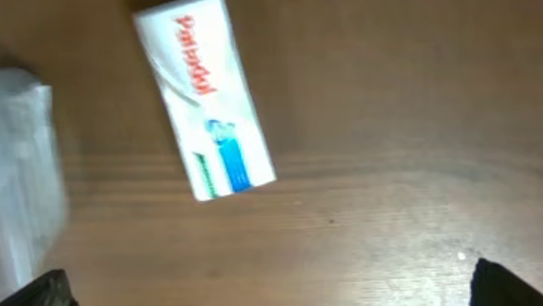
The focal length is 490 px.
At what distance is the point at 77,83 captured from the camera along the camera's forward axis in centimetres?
30.9

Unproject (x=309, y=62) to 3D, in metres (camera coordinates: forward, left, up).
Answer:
(0.318, -0.025, 0.060)

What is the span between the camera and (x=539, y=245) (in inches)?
14.70

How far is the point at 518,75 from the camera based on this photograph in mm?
332

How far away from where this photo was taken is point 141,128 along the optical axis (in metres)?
0.321

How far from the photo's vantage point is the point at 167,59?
282 millimetres

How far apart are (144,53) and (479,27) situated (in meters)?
0.220

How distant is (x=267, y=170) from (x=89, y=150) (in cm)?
12.1

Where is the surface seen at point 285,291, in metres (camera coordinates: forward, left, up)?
(0.367, -0.010, -0.102)

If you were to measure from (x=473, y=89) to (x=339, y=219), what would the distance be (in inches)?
5.05

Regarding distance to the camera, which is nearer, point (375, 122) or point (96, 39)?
point (96, 39)

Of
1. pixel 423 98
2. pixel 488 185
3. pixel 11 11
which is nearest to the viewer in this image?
pixel 11 11

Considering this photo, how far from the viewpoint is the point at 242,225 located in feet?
1.142

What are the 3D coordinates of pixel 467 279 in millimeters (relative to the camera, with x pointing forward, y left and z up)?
(377, -146, -94)

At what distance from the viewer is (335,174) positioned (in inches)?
13.49

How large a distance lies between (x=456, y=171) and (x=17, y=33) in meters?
0.309

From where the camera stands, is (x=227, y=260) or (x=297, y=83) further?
(x=227, y=260)

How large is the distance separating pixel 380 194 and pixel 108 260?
0.198m

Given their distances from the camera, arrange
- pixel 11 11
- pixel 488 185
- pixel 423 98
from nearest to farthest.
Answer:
1. pixel 11 11
2. pixel 423 98
3. pixel 488 185

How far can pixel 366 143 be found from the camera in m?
0.338

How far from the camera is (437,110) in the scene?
33.5 centimetres

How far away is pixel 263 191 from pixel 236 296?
84mm
